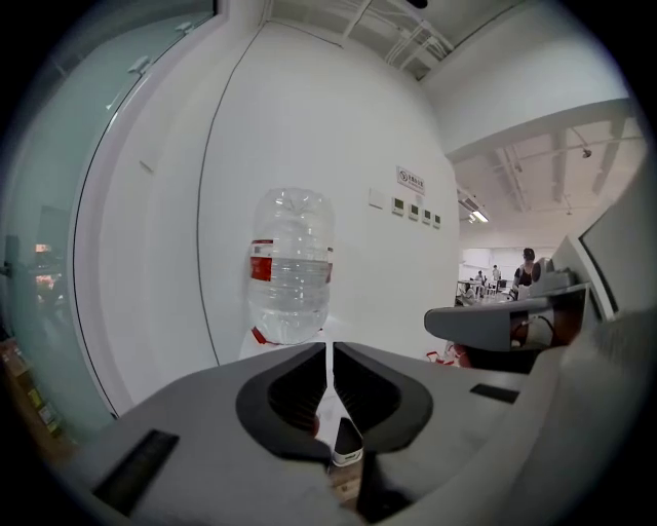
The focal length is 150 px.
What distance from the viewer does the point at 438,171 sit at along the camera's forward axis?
1.008 m

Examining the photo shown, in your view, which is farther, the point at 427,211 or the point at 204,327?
the point at 427,211

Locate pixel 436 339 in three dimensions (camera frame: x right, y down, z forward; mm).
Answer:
(875, 624, 1046)

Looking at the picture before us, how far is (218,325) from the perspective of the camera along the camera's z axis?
0.495 m

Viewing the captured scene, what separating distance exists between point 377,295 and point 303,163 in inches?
28.69

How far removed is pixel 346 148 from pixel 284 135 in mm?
309

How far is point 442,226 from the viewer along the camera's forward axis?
101.8 cm

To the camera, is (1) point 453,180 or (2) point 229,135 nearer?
(2) point 229,135

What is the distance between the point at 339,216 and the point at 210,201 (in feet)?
1.734

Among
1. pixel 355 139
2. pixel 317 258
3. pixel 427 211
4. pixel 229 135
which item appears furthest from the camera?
pixel 427 211

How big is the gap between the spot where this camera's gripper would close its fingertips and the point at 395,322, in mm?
887

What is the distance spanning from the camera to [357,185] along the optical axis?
714 mm

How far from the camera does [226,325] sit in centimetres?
50.8

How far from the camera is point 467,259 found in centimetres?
533.5

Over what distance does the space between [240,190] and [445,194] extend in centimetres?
141.5

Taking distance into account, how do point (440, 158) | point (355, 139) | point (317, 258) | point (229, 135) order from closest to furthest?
point (317, 258) → point (229, 135) → point (355, 139) → point (440, 158)

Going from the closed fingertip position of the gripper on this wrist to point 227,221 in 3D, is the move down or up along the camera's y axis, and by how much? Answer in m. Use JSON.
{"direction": "up", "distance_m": 0.209}

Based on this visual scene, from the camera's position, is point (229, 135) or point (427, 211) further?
point (427, 211)

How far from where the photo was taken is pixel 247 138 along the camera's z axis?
49.8 cm

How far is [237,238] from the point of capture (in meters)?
0.520

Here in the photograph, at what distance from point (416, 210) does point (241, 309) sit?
1087 mm

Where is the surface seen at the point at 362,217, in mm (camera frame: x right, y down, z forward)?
(162, -226, 732)

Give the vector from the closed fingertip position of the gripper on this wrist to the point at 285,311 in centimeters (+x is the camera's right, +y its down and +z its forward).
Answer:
(-11.9, 6.9, 26.4)

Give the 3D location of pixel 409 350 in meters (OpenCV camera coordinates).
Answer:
(0.544, 0.602, 0.916)

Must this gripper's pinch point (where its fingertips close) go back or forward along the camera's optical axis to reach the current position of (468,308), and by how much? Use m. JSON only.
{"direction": "back", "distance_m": 0.019}

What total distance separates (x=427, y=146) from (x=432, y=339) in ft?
5.104

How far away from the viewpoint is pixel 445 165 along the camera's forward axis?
3.467 ft
